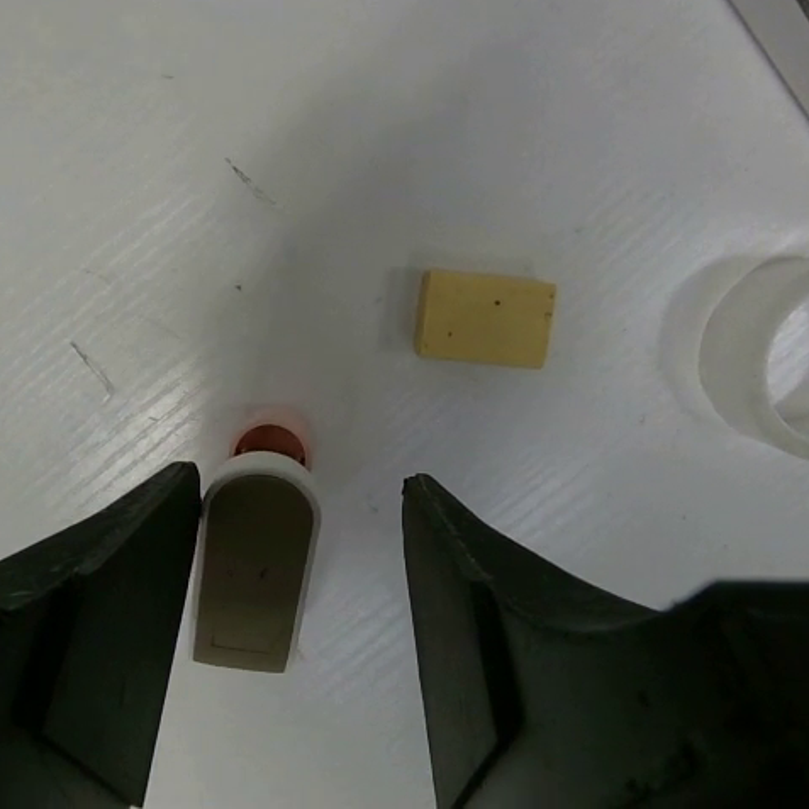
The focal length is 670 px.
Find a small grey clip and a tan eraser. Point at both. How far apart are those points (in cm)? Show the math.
Small grey clip: pixel (258, 569), depth ≈ 15.5 cm
Tan eraser: pixel (485, 318), depth ≈ 16.7 cm
Offset across the image ≈ 8.2 cm
Depth offset = 16.7 − 15.5 = 1.2 cm
Total distance = √(offset across the image² + depth offset²) = √(8.2² + 1.2²) = 8.3 cm
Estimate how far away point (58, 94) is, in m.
0.165
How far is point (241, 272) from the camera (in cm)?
17.5
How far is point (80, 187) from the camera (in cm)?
17.0
